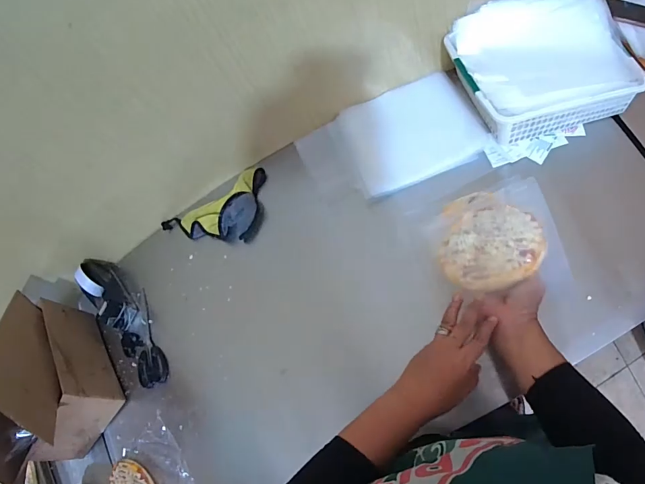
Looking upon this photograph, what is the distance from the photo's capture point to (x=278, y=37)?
1.954 feet

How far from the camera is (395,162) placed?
27.29 inches

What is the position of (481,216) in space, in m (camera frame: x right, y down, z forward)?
(0.221, -0.038, 0.554)

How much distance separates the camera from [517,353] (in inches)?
16.04

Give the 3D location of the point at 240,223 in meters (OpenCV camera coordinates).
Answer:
(-0.151, -0.036, 0.748)

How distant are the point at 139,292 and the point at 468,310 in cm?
66.7

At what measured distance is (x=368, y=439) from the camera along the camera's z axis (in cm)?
37.4

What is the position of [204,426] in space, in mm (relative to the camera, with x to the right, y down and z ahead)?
(-227, 303, 657)

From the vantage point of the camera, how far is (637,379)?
98.7cm

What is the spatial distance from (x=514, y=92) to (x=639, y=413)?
3.749 feet

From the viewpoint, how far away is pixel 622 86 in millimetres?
526

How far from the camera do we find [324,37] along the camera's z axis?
628mm

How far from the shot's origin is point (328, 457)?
38.1cm

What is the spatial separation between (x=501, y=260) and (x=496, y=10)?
472 millimetres

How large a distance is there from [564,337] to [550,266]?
10.8 centimetres

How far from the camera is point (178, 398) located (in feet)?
2.276
